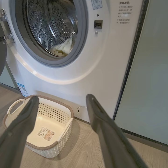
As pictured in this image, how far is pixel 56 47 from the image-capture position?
601mm

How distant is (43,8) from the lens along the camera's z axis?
621 mm

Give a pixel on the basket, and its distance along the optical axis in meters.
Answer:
(54, 100), 0.553 meters

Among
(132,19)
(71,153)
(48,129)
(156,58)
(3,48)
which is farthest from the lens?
(48,129)

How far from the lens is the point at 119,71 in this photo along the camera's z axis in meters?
0.363

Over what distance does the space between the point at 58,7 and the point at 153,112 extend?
72.7 cm

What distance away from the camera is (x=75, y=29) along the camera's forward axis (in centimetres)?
70.8

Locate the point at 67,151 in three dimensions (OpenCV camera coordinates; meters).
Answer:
(-0.075, 0.302, 0.503)

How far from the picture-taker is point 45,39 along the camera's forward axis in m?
0.653

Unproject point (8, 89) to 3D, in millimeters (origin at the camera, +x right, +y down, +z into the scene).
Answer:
(-633, 45, 863)

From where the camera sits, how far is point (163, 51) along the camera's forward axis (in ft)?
0.960

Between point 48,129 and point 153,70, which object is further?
point 48,129

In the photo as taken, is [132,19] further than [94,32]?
No

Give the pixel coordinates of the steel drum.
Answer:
(54, 22)

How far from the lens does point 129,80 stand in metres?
0.370

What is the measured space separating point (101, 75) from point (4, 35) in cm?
43.3

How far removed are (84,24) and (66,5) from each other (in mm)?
455

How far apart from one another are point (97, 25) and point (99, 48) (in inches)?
2.54

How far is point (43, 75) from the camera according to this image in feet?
1.754
